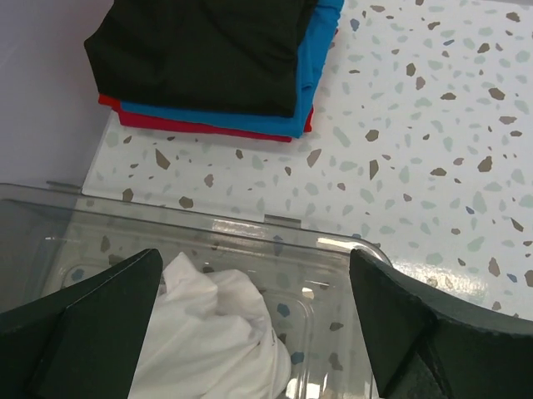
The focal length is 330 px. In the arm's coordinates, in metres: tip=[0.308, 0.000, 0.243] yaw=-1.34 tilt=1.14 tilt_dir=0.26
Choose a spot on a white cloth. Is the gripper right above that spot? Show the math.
White cloth: at (211, 347)
Where the gripper would land: (274, 282)
Offset right in the image ≈ -0.048 m
Offset up in the image ≈ -0.057 m
Image right, in the arm's axes = (cos(yaw), sin(yaw)) = (cos(-1.34), sin(-1.34)) = (0.229, -0.973)
Image up, in the arm's axes = (-sin(yaw), cos(yaw)) = (0.973, 0.229)
Move = offset right × image right + offset up × image up = -0.048 × (0.229, -0.973) + (-0.057) × (0.973, 0.229) = (-0.066, 0.034) m
New position = tip + move = (0.308, 0.000) + (-0.066, 0.034) = (0.242, 0.034) m
Length of the move = √((-0.066)² + 0.034²) = 0.074 m
Lined up (within 0.02 m)? 0.074 ≥ 0.02, so no
